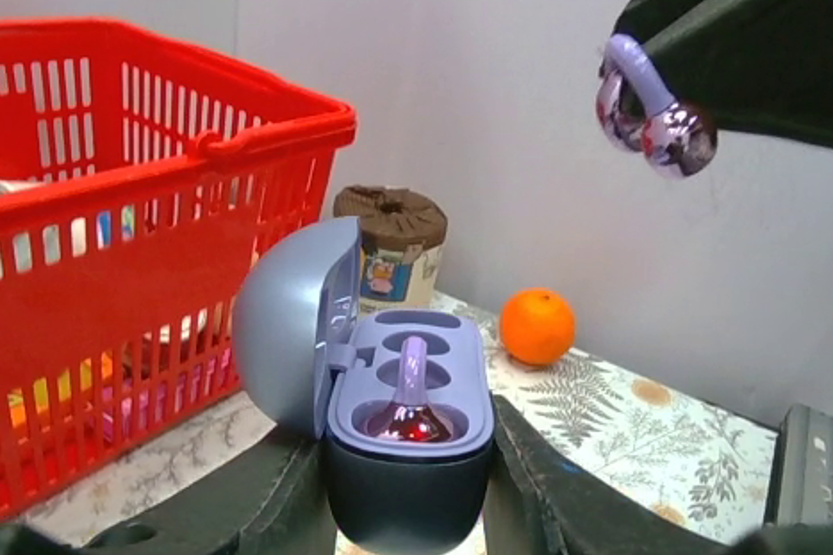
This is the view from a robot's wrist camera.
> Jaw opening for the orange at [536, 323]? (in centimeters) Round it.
Around 7 cm
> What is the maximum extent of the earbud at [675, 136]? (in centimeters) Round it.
Around 3 cm
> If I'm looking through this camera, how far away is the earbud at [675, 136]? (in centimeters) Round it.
Around 12 cm
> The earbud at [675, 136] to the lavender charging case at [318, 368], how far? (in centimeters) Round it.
Around 7 cm
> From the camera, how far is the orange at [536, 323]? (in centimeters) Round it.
Around 68 cm
